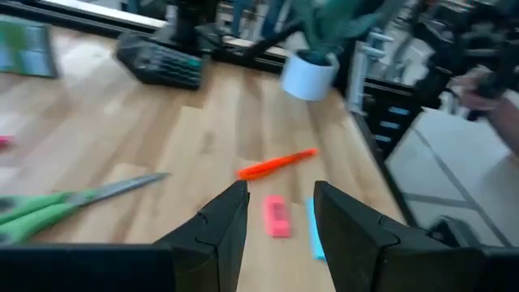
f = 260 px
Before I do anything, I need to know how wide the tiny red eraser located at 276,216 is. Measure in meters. roughly 0.031 m
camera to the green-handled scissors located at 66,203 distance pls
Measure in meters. roughly 0.244 m
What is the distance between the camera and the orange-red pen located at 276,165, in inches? roughly 13.9 in
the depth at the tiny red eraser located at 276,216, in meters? roughly 0.295 m
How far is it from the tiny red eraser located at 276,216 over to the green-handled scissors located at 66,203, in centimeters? roughly 20.8 cm
